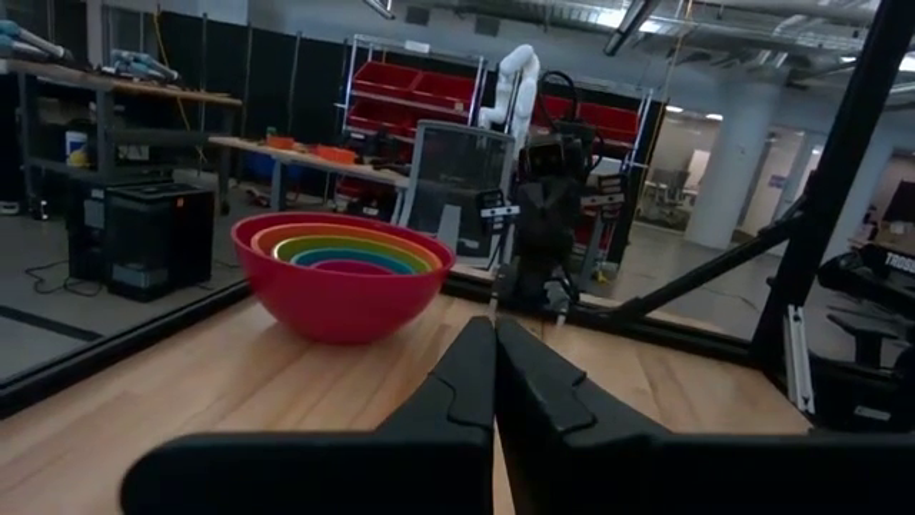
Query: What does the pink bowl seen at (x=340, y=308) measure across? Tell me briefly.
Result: 8.2 inches wide.
